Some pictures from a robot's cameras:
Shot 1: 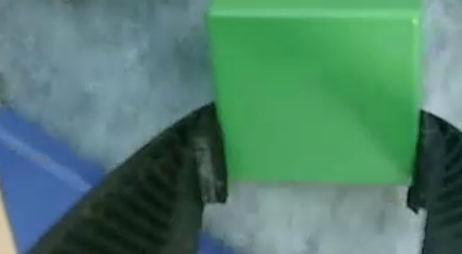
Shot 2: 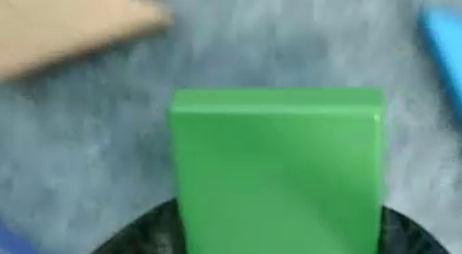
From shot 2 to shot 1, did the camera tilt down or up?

Down.

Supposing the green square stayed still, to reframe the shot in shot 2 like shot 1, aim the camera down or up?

Down.

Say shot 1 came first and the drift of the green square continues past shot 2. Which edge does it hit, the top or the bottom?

The bottom.

